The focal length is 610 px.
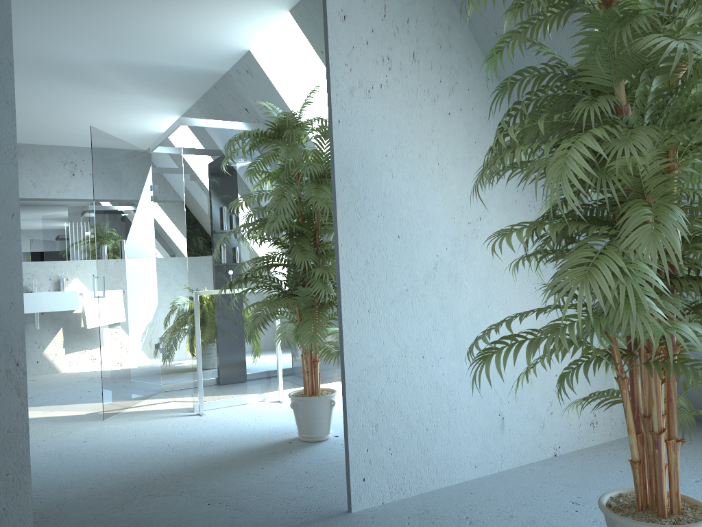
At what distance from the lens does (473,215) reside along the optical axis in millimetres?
2746

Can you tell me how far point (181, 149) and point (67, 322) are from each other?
2.24 ft

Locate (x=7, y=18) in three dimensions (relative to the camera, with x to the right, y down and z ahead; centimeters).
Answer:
(-105, -74, 185)

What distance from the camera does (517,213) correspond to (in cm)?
288

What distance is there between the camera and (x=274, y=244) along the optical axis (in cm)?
228

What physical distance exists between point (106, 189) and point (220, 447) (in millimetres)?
966

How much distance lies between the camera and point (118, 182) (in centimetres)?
201

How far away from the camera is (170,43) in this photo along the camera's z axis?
2.11m

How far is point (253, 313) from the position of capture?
7.30ft

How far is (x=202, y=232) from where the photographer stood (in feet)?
7.03

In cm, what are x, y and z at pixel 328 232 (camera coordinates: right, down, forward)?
(-9, -12, 239)

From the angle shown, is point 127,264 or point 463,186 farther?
point 463,186

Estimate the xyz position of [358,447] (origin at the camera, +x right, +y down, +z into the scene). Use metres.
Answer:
(0.03, 0.73, 2.40)

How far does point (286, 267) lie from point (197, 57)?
0.82m

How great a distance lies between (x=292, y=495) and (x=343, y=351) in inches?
22.3

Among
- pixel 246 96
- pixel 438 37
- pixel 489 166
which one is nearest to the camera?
pixel 489 166

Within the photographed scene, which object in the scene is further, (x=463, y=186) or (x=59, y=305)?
(x=463, y=186)

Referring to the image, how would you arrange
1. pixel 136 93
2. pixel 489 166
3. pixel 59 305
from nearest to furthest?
pixel 489 166, pixel 59 305, pixel 136 93

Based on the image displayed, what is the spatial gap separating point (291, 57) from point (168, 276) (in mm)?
963

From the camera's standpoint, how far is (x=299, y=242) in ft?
7.65

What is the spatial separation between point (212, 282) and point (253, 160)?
48cm

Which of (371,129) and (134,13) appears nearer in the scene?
(134,13)

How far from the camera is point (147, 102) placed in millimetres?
2066
